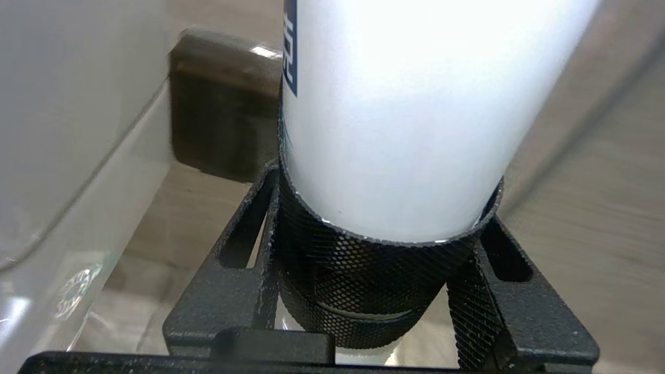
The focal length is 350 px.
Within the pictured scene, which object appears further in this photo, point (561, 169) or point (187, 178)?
point (187, 178)

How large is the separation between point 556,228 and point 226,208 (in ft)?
1.24

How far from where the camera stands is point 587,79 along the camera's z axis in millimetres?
269

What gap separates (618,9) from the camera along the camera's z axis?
242mm

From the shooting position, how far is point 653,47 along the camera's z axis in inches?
9.54

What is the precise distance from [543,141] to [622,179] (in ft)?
0.27

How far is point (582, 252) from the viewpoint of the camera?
375mm

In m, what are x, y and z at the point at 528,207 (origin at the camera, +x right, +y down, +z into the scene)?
(0.189, 0.020, 0.341)

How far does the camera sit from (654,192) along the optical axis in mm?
314

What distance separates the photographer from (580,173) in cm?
31.0

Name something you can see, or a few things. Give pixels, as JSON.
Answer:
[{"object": "smooth white cylindrical bottle", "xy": [403, 114]}]

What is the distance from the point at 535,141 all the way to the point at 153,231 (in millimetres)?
501

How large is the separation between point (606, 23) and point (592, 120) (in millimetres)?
70

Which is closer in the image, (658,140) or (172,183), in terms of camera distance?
(658,140)

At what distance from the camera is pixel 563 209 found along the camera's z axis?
0.34m

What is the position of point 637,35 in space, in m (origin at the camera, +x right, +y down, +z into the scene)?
(0.213, -0.106, 0.245)

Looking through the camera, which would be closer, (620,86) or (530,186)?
(620,86)

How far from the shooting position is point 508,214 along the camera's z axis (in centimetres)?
35.1
